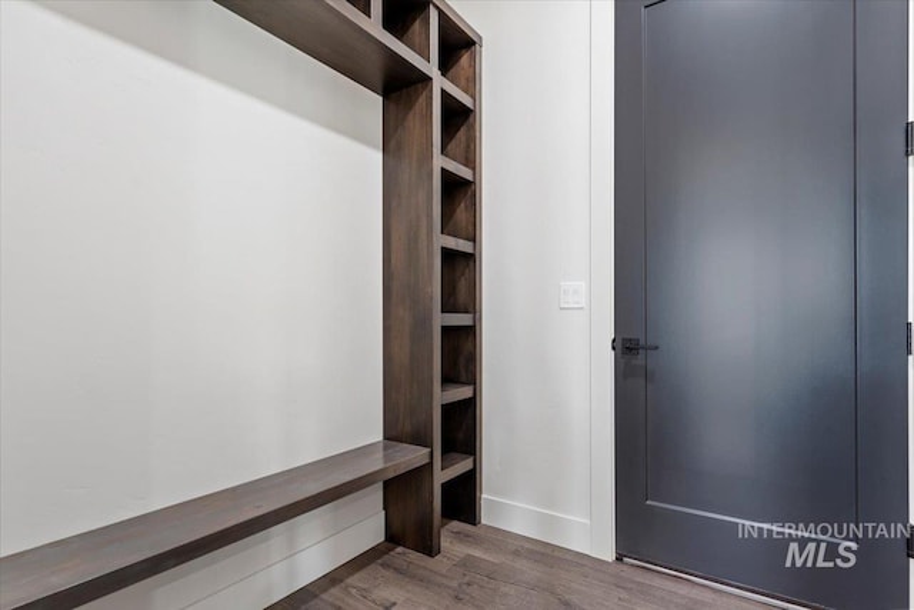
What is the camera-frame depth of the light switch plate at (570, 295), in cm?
223.2
